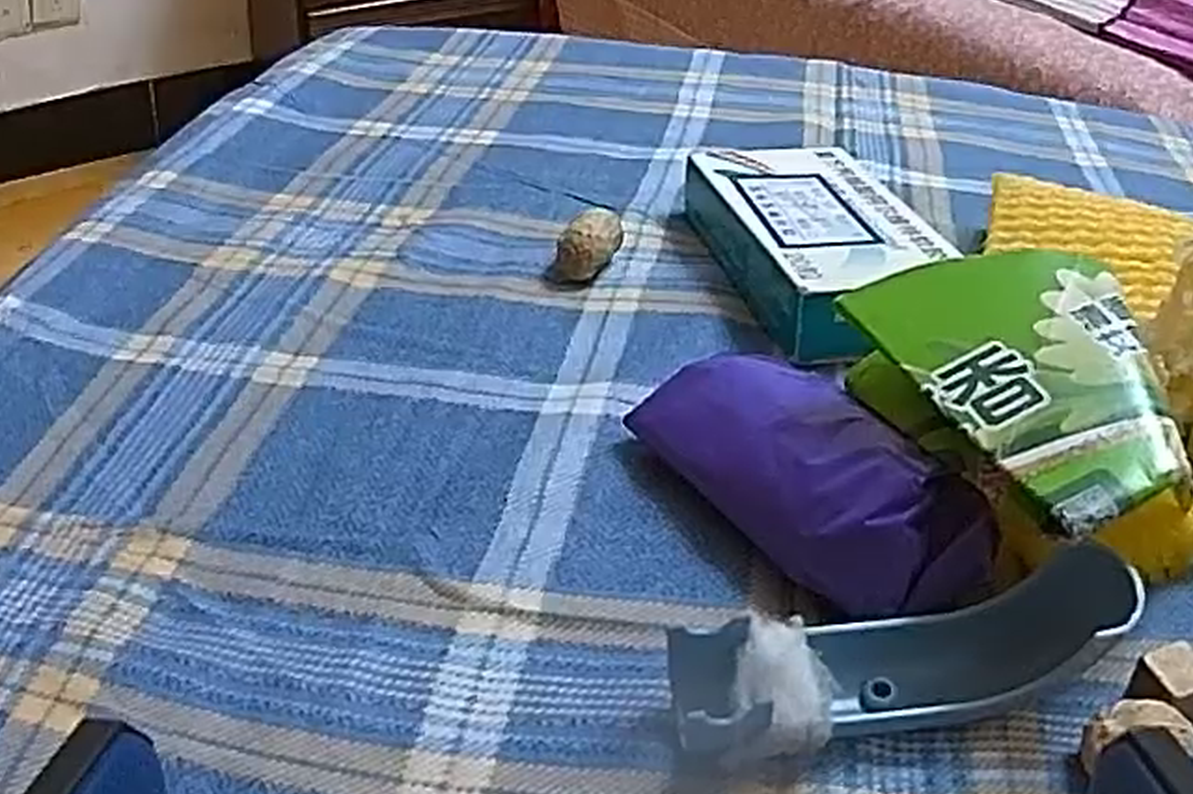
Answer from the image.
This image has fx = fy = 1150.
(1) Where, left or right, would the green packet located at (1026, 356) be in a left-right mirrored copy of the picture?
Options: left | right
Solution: left
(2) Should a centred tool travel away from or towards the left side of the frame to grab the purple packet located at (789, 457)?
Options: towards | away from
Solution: away from
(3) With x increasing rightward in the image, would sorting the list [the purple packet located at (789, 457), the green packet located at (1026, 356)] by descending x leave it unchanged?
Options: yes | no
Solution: no
